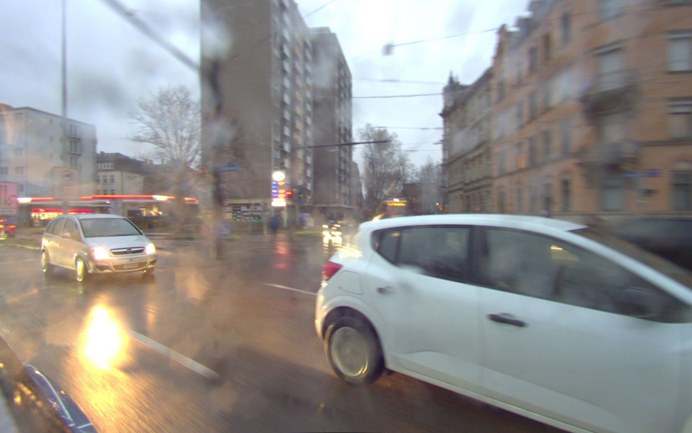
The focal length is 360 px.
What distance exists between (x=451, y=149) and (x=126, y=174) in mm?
46400

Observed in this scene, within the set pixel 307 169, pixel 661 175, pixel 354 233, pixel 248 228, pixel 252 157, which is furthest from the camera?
pixel 307 169

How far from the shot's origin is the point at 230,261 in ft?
39.6

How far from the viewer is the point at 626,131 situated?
19.1 metres

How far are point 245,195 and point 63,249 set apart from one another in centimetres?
514

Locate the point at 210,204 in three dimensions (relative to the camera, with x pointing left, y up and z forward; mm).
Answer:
(10096, 825, 27938)

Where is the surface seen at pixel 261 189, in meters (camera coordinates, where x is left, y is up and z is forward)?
(12.83, 4.11, 58.23)

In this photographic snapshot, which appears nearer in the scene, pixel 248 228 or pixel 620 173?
pixel 248 228

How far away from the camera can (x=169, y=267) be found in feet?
37.3

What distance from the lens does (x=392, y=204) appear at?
111 feet

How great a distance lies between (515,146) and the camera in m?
30.3

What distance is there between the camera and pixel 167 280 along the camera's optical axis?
11.4m

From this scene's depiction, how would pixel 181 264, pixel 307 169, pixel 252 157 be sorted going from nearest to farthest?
pixel 181 264 → pixel 252 157 → pixel 307 169

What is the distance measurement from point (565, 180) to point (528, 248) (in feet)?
79.1

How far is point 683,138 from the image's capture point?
18254 millimetres

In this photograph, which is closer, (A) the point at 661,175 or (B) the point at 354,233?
(B) the point at 354,233

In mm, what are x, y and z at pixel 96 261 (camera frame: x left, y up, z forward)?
(6003, -1111, 8845)

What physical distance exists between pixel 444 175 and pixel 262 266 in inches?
1913

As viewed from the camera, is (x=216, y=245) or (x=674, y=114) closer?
(x=216, y=245)

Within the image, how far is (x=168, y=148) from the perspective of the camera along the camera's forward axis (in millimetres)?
38748

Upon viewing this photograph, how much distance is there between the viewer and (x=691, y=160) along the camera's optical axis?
59.2 ft

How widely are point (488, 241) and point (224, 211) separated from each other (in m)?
28.2

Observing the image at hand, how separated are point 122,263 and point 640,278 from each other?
10359mm
